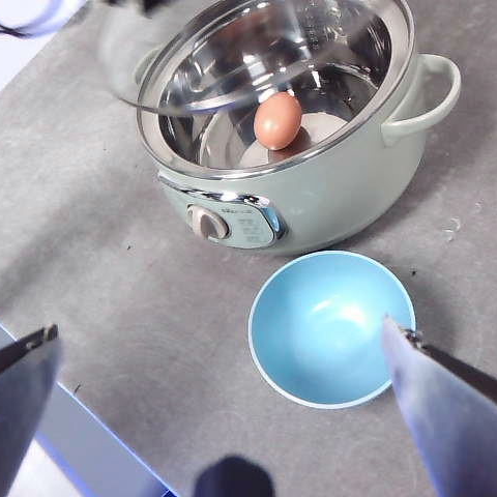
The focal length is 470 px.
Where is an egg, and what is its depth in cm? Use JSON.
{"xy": [276, 123], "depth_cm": 42.4}
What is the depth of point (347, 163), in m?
0.33
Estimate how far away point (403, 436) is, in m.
0.34
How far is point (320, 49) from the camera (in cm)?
42.4
